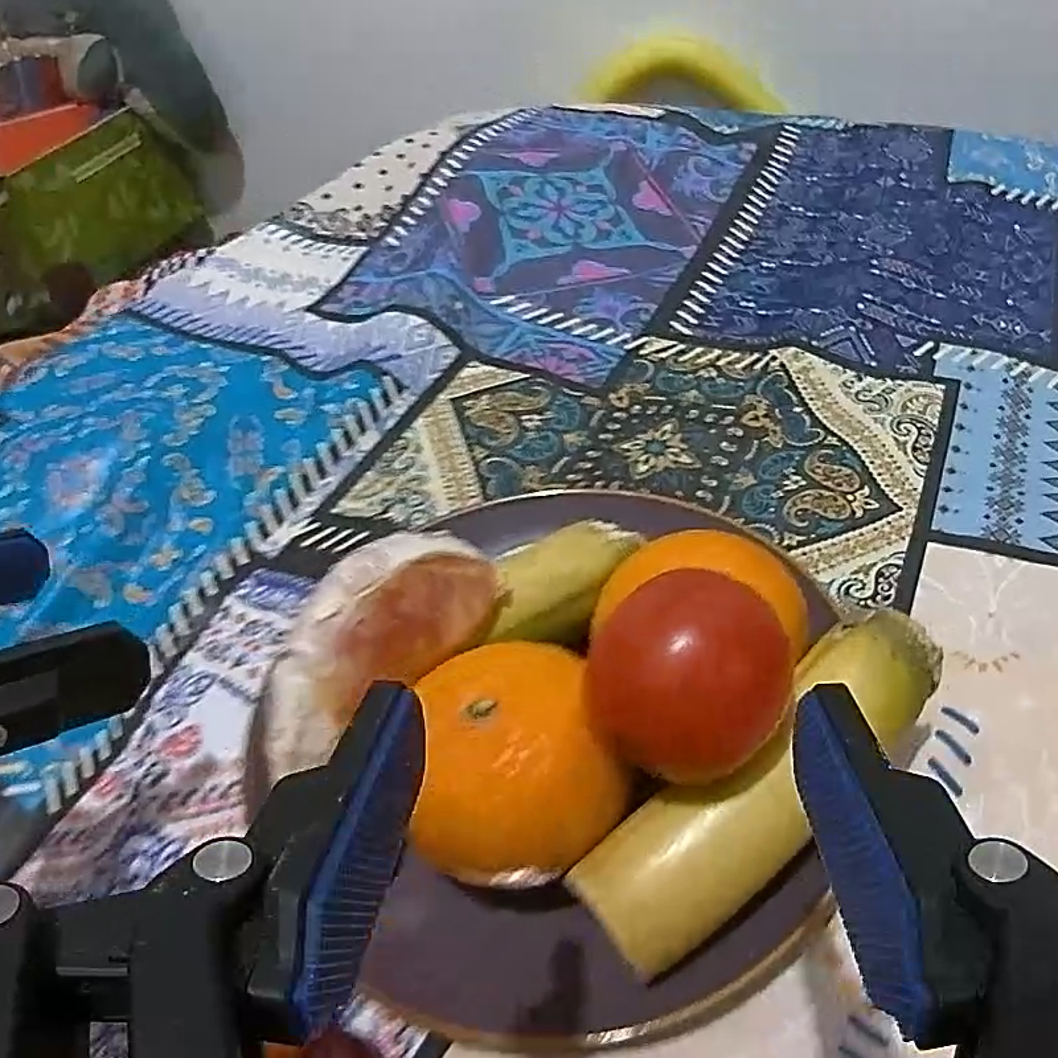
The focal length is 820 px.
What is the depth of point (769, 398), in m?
0.37
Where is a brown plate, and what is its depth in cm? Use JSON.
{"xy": [483, 968], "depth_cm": 19.3}
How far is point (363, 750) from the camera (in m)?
0.10
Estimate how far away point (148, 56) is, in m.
1.19
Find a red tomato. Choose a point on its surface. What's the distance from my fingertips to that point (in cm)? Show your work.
Where the fingertips would meet: pixel (608, 731), depth ≈ 12.9 cm
Red tomato: pixel (689, 669), depth ≈ 17.0 cm
Forward = object depth - fingertip depth = 17.0 - 12.9 = 4.1 cm
Right of the fingertips ≈ 1.7 cm
Down from the fingertips ≈ -0.2 cm
Straight-line distance = √(forward² + right² + down²) = √(4.1² + 1.7² + (-0.2)²) = 4.4 cm
